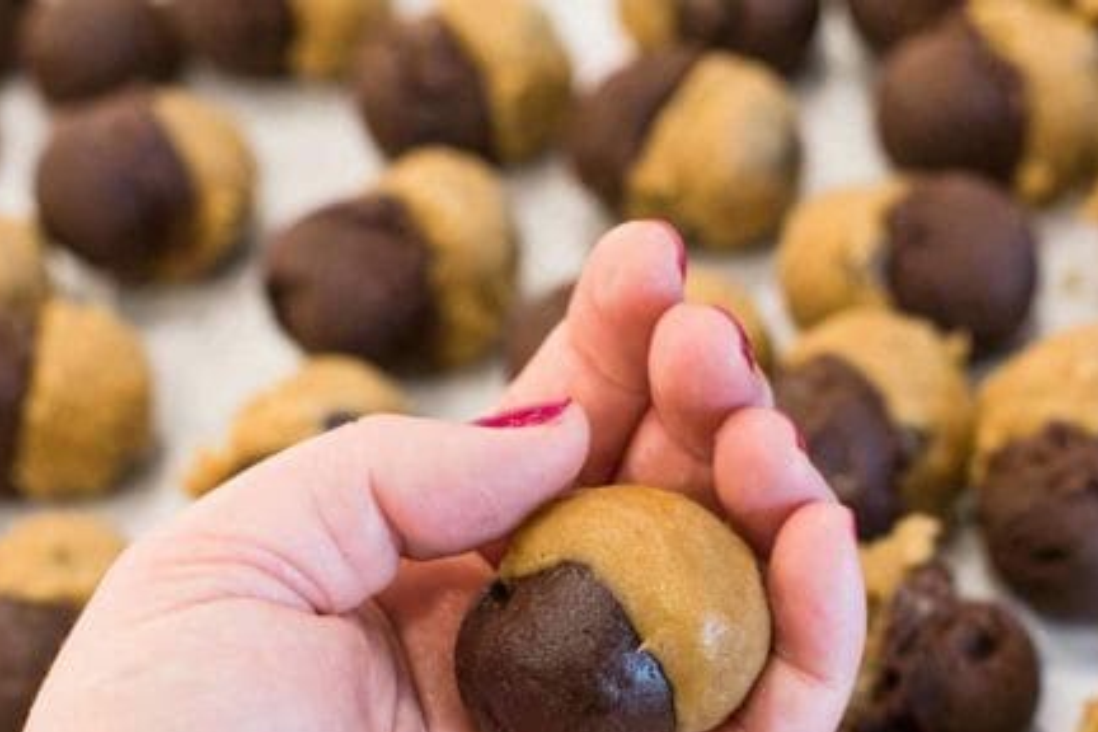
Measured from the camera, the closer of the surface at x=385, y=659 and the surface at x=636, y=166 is the surface at x=385, y=659.
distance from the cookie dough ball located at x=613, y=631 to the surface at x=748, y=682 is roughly 0.019 m
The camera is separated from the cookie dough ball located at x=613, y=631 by 0.316 m.
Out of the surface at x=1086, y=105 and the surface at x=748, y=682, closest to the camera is the surface at x=748, y=682.
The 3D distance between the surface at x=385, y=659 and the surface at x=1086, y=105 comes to 0.214 m.
